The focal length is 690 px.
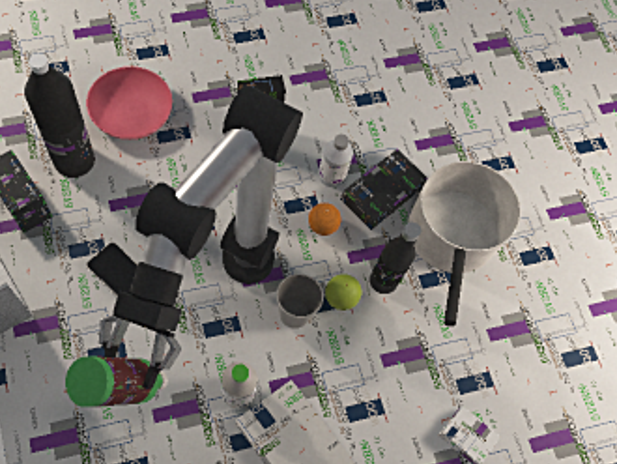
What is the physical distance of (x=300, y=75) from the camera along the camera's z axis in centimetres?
164.3

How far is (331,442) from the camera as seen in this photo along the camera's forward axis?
4.113 ft

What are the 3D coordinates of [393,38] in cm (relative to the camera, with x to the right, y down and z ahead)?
(19.5, -45.1, 172.2)

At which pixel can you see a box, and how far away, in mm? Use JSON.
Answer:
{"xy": [470, 436], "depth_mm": 1282}

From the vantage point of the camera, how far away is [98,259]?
1374mm

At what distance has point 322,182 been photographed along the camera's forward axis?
151.9 centimetres

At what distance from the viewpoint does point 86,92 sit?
1.556 metres

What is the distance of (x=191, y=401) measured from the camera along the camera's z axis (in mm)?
1276

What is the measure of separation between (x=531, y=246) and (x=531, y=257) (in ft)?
0.087

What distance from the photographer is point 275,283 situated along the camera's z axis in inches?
55.31

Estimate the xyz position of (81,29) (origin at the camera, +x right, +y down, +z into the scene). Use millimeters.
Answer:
(-529, -464, 1631)

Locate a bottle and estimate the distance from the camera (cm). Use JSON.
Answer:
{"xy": [395, 261], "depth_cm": 129.3}

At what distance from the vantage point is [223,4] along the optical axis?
171.0 cm
